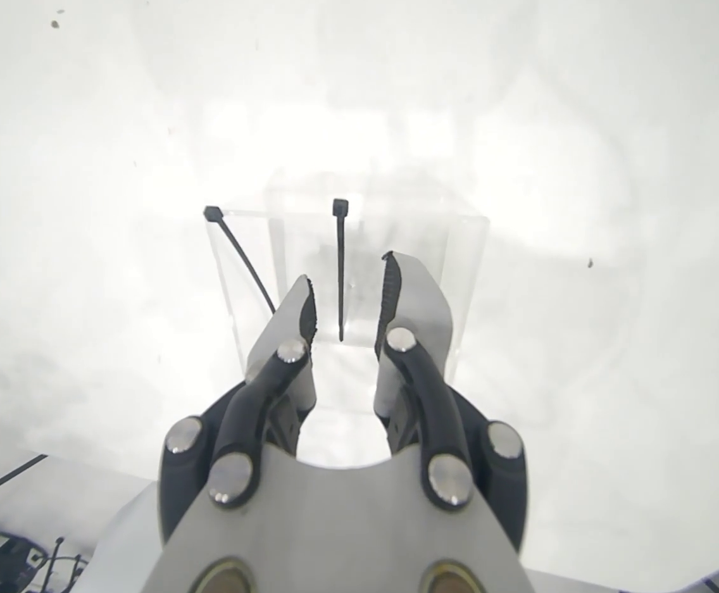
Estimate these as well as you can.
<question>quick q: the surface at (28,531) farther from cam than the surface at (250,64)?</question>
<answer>yes</answer>
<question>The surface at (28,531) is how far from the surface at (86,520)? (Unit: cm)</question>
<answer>about 114.3 cm</answer>
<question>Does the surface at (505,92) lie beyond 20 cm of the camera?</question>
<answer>no</answer>
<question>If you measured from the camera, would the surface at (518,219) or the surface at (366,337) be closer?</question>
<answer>the surface at (518,219)</answer>
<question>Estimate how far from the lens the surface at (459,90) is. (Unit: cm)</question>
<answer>about 10.1 cm</answer>
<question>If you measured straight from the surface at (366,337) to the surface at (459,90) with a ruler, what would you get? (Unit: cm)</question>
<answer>about 12.0 cm</answer>
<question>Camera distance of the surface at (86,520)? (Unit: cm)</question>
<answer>about 249.4 cm</answer>
